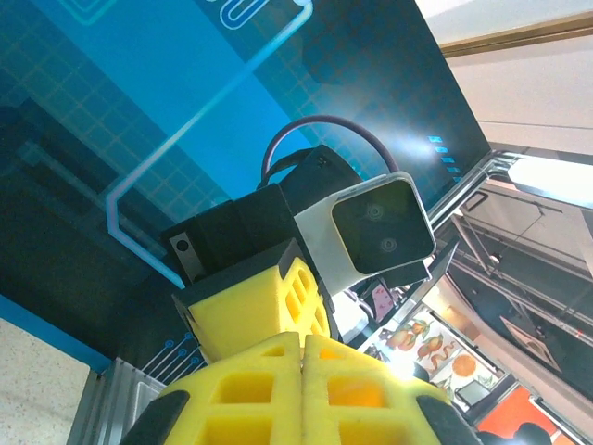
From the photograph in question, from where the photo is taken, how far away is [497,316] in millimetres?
5255

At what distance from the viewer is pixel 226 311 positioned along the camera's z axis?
122 millimetres

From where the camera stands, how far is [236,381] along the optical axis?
2.77 inches

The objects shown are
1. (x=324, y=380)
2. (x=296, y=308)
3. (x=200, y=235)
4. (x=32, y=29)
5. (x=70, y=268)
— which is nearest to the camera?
(x=324, y=380)

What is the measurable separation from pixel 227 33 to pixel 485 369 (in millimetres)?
3876

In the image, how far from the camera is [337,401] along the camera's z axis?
72 mm

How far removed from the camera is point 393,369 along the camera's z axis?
0.071 meters

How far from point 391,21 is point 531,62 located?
6.064 feet

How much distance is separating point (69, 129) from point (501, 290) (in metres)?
5.606

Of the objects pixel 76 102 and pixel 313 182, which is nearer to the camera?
pixel 313 182

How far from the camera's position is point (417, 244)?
176 mm

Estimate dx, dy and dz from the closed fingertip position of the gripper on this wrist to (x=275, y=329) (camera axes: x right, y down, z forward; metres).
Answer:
(-0.008, 0.000, 0.022)

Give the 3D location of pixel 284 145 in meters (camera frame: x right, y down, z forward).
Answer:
(-0.023, -0.150, 0.708)

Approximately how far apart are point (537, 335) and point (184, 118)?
5.676m

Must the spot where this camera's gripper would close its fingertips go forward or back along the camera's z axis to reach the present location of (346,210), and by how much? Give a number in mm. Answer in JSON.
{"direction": "forward", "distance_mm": 88}

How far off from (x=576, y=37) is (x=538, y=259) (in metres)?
3.686

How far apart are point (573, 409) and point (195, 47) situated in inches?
218.18

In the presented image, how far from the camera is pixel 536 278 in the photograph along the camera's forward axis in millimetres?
4527

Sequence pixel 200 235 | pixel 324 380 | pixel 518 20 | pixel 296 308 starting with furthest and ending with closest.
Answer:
1. pixel 518 20
2. pixel 200 235
3. pixel 296 308
4. pixel 324 380

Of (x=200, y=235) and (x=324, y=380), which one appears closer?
(x=324, y=380)

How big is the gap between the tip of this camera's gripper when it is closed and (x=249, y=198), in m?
0.098

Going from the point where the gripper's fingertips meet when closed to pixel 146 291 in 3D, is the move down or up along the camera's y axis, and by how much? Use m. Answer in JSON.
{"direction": "down", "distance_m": 0.105}

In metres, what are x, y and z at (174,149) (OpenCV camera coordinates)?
(-0.221, -0.131, 0.654)

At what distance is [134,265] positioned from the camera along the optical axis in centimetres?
69.6

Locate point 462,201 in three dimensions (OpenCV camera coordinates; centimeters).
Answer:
(40.0, -4.9, 86.4)

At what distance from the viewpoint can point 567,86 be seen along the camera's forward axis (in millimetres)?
1964

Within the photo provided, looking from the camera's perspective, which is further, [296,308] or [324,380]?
[296,308]
